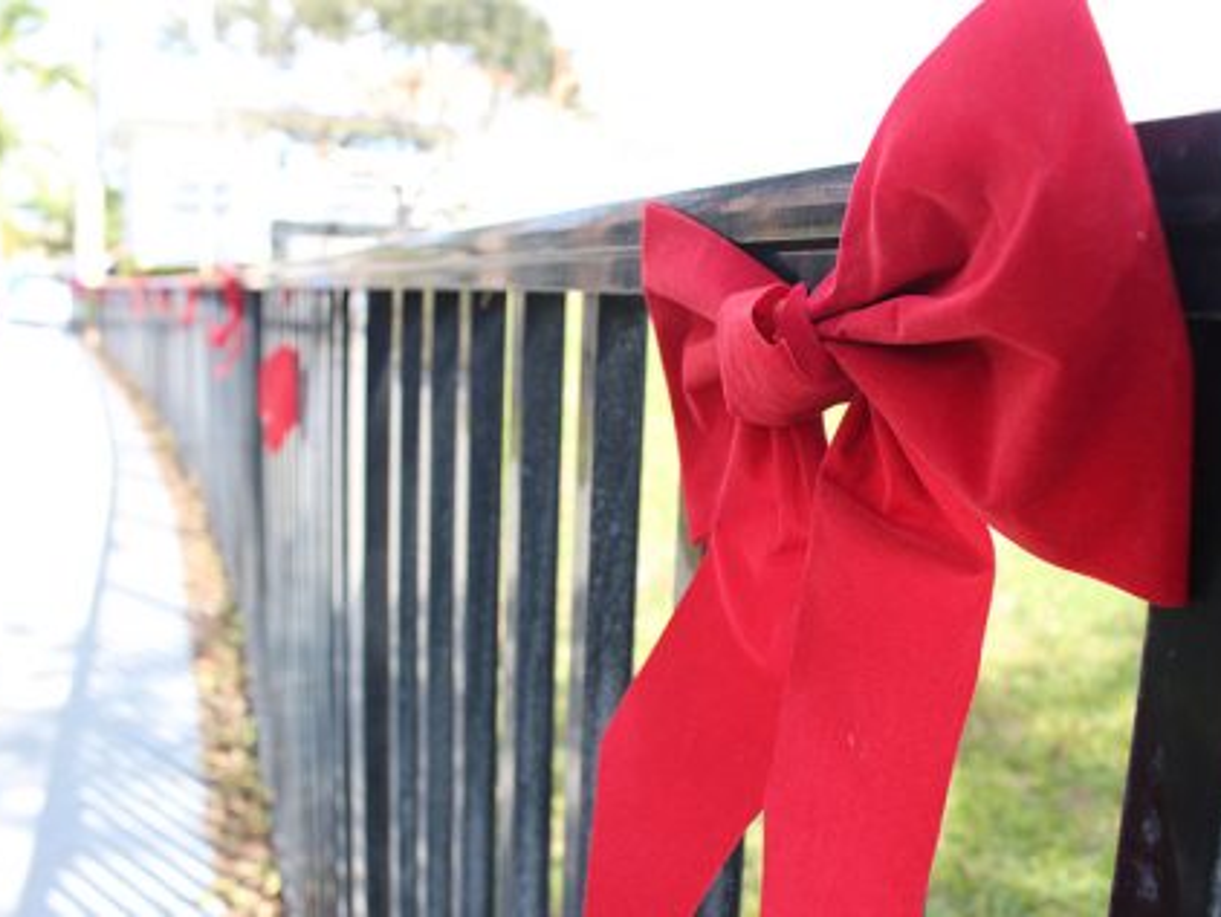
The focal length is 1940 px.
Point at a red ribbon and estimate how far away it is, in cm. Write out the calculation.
Location: (279, 394)
Edges: (276, 449), (284, 345)
Span in pixels = sqrt((284 - 276)^2 + (449 - 345)^2) = 104 px
Physical span ≈ 17.7 cm
Depth = focal length * physical span / span in pixels = 1940 * 17.7 / 104 = 330.2 cm
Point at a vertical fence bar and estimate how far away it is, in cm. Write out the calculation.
Location: (409, 603)
Edges: (403, 909), (409, 290)
Span in pixels = sqrt((409 - 403)^2 + (909 - 290)^2) = 619 px
Physical span ≈ 71.0 cm
Depth = focal length * physical span / span in pixels = 1940 * 71.0 / 619 = 222.5 cm
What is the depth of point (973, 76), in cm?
105.6
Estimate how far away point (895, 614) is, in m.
1.157
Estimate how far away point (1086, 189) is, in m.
1.021
